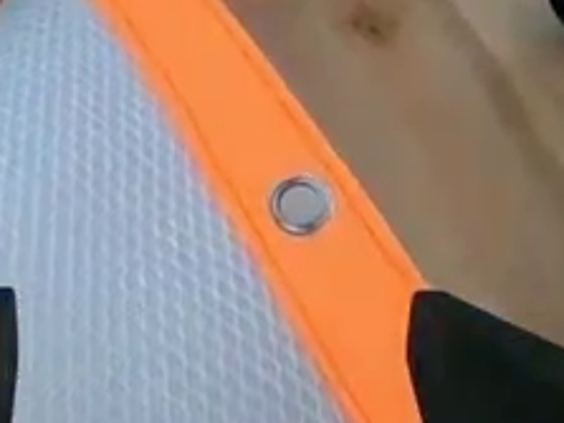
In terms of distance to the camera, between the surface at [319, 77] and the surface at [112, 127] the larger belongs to the surface at [319, 77].
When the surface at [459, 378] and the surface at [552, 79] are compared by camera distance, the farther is the surface at [552, 79].
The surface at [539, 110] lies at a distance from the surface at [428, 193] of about 0.050 metres.
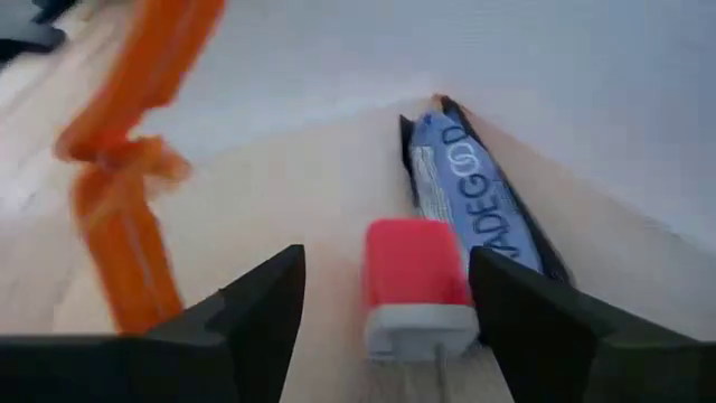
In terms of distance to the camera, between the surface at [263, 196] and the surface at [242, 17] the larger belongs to the surface at [242, 17].
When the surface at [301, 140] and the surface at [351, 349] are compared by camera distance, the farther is the surface at [301, 140].
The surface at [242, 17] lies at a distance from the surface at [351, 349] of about 0.299 metres.
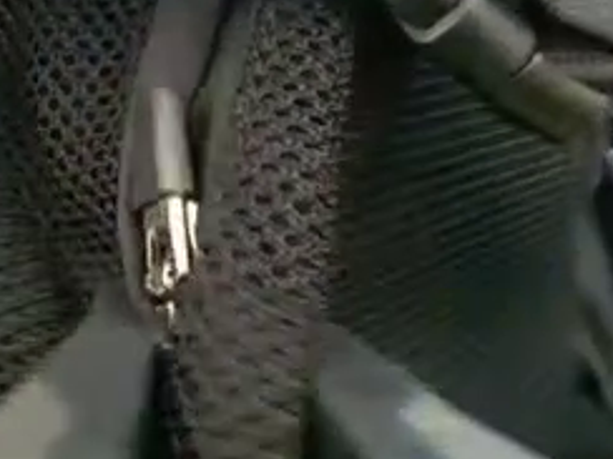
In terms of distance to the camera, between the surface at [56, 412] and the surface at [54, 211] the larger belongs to the surface at [54, 211].
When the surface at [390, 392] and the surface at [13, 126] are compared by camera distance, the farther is the surface at [13, 126].
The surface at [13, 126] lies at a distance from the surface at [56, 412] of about 0.054 metres.
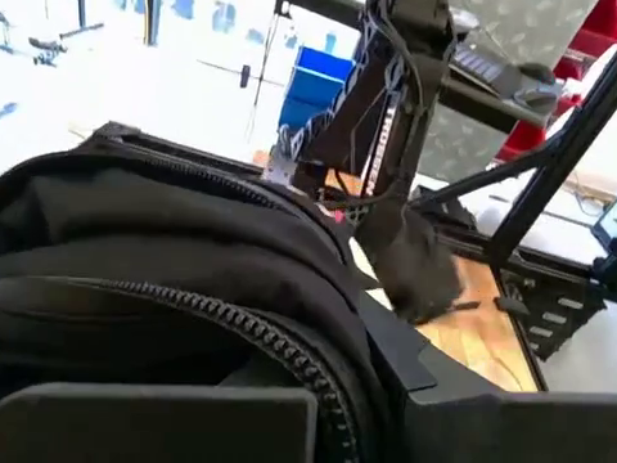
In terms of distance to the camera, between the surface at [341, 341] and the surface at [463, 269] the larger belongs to the surface at [463, 269].
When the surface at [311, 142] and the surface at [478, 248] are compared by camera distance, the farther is the surface at [478, 248].
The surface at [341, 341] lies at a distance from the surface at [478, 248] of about 0.776 metres.
